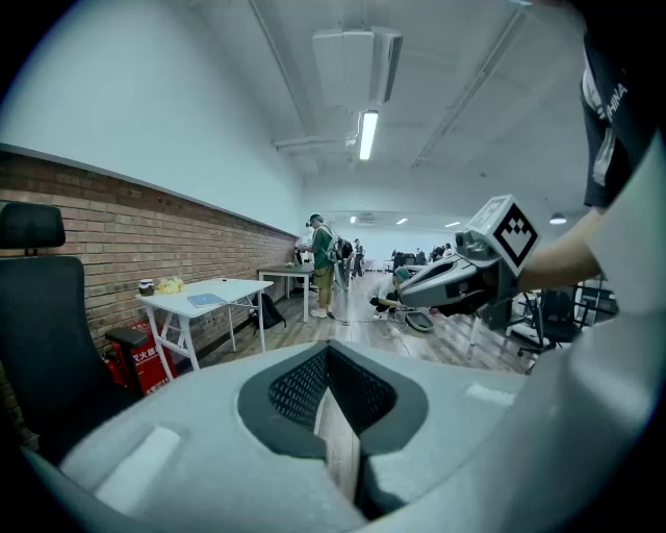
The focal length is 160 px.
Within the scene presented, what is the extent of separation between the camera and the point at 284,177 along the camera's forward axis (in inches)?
108.65

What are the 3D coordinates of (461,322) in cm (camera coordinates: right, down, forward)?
(219.5, 97.7, 205.5)

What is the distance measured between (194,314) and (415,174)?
473.7 centimetres

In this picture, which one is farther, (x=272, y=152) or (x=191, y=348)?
(x=272, y=152)

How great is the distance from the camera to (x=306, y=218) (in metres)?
3.949

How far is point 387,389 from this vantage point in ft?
0.204

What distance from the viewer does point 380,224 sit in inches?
192.77

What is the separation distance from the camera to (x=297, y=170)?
11.057 feet

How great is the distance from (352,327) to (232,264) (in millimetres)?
1782

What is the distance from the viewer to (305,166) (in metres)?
3.395

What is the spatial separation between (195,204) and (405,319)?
297.2 centimetres

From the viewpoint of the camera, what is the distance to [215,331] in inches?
54.32

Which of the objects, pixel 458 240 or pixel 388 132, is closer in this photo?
pixel 458 240

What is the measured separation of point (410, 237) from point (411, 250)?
417 millimetres

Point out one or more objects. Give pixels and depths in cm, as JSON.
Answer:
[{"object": "ceiling tube", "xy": [366, 134], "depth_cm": 199.4}]

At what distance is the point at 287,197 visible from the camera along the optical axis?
9.801 feet

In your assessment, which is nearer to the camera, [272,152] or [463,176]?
[272,152]

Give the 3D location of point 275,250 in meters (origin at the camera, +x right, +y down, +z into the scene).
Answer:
(-1.007, -0.244, 2.851)
